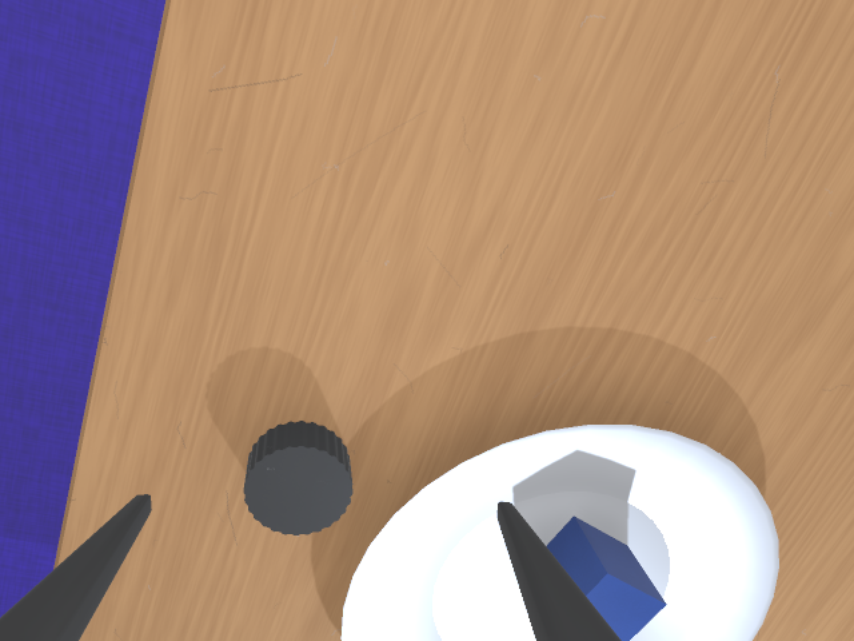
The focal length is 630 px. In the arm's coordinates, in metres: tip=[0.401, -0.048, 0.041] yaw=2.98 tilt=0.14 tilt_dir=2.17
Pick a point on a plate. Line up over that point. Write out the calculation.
Plate: at (551, 484)
Going straight down, the gripper lands at: (318, 353)
Offset right in the picture ≈ 0.107 m
Offset up in the picture ≈ -0.066 m
Picture right, in the arm's axes = (cos(yaw), sin(yaw)) = (cos(2.98), sin(2.98)) = (-0.987, 0.161)
Picture up, in the arm's axes = (-sin(yaw), cos(yaw)) = (-0.161, -0.987)
Move = offset right × picture right + offset up × picture up = 0.107 × (-0.987, 0.161) + (-0.066) × (-0.161, -0.987) = (-0.095, 0.082) m
New position = tip + move = (0.401, -0.048) + (-0.095, 0.082) = (0.306, 0.034) m
Distance to move = √((-0.095)² + 0.082²) = 0.125 m
Lined up before moving (within 0.02 m)? 0.125 ≥ 0.02, so no
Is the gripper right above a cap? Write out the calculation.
Cap: at (298, 478)
Going straight down, the gripper lands at: (318, 353)
Offset right in the picture ≈ -0.008 m
Offset up in the picture ≈ -0.048 m
Picture right, in the arm's axes = (cos(yaw), sin(yaw)) = (cos(2.98), sin(2.98)) = (-0.987, 0.161)
Picture up, in the arm's axes = (-sin(yaw), cos(yaw)) = (-0.161, -0.987)
Move = offset right × picture right + offset up × picture up = -0.008 × (-0.987, 0.161) + (-0.048) × (-0.161, -0.987) = (0.016, 0.046) m
New position = tip + move = (0.401, -0.048) + (0.016, 0.046) = (0.417, -0.002) m
Distance to move = √(0.016² + 0.046²) = 0.049 m
Lined up (within 0.02 m)? 0.049 ≥ 0.02, so no
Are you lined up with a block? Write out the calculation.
Block: at (607, 577)
Going straight down, the gripper lands at: (318, 353)
Offset right in the picture ≈ 0.123 m
Offset up in the picture ≈ -0.089 m
Picture right, in the arm's axes = (cos(yaw), sin(yaw)) = (cos(2.98), sin(2.98)) = (-0.987, 0.161)
Picture up, in the arm's axes = (-sin(yaw), cos(yaw)) = (-0.161, -0.987)
Move = offset right × picture right + offset up × picture up = 0.123 × (-0.987, 0.161) + (-0.089) × (-0.161, -0.987) = (-0.107, 0.108) m
New position = tip + move = (0.401, -0.048) + (-0.107, 0.108) = (0.294, 0.060) m
Distance to move = √((-0.107)² + 0.108²) = 0.152 m
Lined up (within 0.02 m)? 0.152 ≥ 0.02, so no
